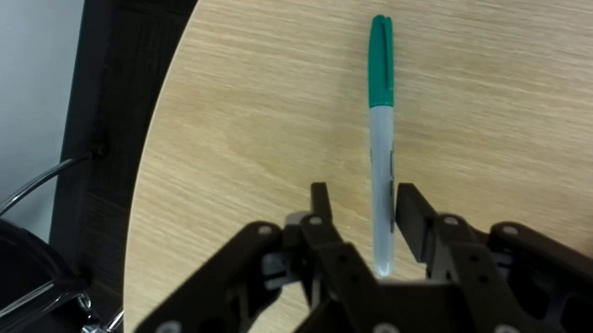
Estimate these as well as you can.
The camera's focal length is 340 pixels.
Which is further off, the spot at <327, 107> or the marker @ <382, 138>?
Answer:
The spot at <327, 107> is further.
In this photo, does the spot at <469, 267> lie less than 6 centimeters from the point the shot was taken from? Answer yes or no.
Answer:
no
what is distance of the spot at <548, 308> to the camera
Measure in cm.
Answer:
The depth is 10.6 centimeters.
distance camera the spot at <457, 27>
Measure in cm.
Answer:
About 18.0 centimeters.
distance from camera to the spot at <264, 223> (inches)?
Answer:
That's 4.8 inches.
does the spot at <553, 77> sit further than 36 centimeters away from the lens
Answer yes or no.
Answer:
no
